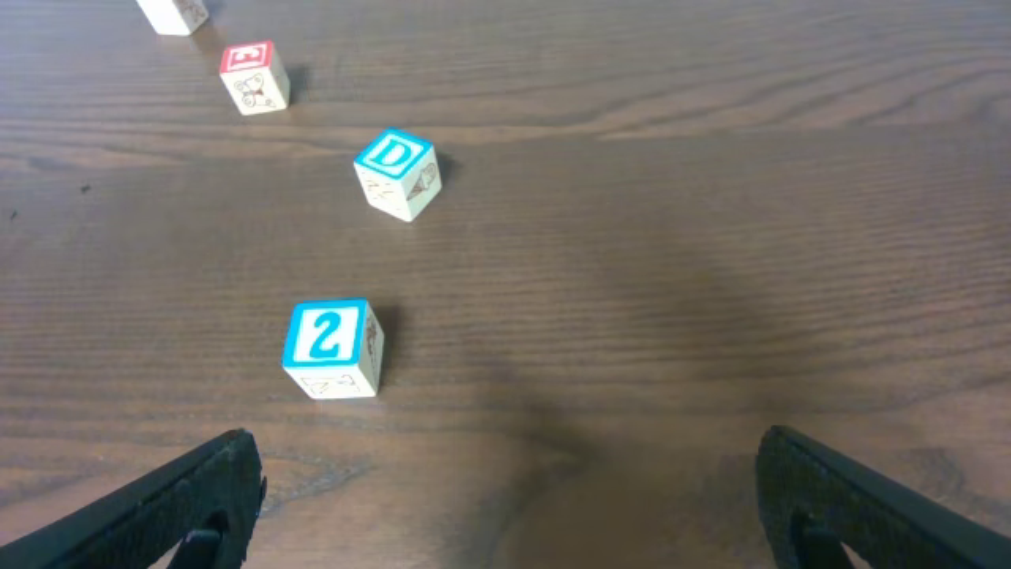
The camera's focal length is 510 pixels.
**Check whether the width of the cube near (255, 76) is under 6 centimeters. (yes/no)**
yes

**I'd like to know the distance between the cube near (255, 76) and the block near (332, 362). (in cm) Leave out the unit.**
21.2

